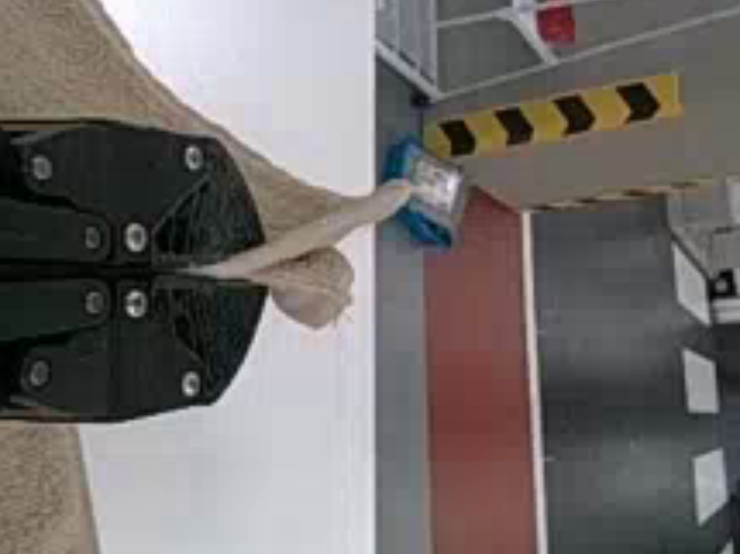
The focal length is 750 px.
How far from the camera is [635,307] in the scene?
4778 millimetres

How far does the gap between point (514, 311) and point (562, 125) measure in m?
1.050

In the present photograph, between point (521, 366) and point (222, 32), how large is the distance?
2717 millimetres

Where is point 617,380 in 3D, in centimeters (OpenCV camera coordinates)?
(143.9, 60.5, 418.6)

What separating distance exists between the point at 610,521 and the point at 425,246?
2250 millimetres

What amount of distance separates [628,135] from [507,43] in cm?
45.6

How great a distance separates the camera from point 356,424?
457mm

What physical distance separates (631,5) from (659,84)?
26.8cm

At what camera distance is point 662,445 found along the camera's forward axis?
4979 mm

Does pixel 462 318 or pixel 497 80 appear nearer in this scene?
pixel 497 80

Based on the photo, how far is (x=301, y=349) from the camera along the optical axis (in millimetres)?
422

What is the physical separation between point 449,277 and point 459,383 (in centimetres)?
36.1

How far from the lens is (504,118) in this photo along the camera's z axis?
2202 millimetres

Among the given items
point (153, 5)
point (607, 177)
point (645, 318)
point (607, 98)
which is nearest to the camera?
point (153, 5)

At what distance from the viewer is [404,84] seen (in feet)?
7.500

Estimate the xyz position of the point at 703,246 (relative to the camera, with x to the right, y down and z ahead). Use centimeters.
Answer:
(367.1, -34.1, 774.4)

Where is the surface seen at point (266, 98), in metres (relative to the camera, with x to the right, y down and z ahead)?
(-0.054, -0.097, 0.422)

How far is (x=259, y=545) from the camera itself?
0.379 m

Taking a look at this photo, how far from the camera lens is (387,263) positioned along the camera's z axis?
2.190 meters

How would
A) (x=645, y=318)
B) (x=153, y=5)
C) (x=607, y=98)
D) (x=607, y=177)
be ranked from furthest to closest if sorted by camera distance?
(x=645, y=318)
(x=607, y=177)
(x=607, y=98)
(x=153, y=5)

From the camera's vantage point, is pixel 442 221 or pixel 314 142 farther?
pixel 442 221

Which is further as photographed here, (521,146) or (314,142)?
(521,146)

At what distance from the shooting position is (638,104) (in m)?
2.002
